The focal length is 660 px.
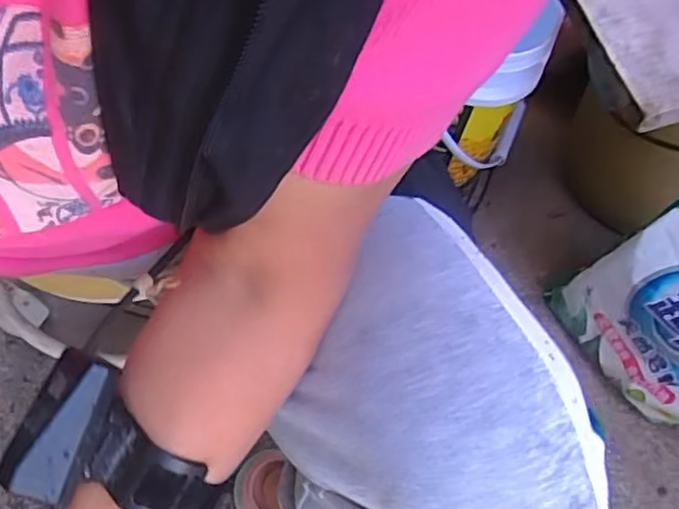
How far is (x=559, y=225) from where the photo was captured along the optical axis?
2.863 feet

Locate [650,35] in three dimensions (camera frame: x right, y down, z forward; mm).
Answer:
(261, -182, 602)

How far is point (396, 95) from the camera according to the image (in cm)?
21.9

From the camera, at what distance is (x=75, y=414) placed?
28.4 centimetres

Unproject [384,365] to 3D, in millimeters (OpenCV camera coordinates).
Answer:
(20, 50, 292)

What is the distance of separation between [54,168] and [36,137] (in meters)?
0.016

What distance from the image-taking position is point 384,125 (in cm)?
23.0

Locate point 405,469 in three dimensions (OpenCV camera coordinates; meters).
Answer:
(0.027, 0.090, 0.270)

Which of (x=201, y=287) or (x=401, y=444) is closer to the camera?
(x=401, y=444)

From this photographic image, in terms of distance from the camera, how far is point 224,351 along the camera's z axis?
30.1 cm

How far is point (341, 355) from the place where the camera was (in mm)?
310

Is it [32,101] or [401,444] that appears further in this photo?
[401,444]

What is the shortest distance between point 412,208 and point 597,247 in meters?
0.549

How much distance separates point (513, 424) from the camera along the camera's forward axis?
26.1 cm

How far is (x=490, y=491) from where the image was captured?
252mm

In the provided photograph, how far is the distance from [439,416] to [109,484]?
0.161 meters

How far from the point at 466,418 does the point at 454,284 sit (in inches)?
2.76

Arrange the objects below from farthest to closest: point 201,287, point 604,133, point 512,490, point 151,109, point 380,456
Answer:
point 604,133, point 201,287, point 380,456, point 512,490, point 151,109

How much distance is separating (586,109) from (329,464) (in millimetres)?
667

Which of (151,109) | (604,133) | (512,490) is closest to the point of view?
(151,109)

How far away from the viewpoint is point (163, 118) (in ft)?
0.622

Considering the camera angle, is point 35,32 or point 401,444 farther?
point 401,444

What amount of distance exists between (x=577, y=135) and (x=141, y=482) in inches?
29.53
